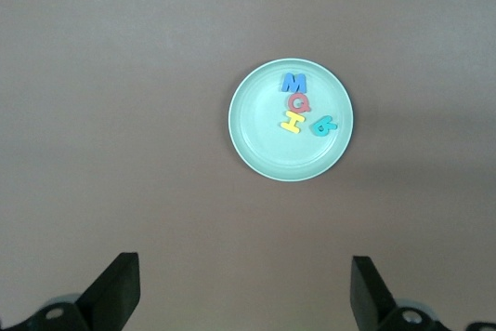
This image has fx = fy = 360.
- Distance of the mint green plate at [280, 154] from the lens? Report lengths in centimeters. Return JSON.
- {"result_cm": 61.1}
- Tell me how wide the mint green plate at [280, 154] is. Report lengths in centimeters. Return JSON.
- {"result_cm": 19.9}
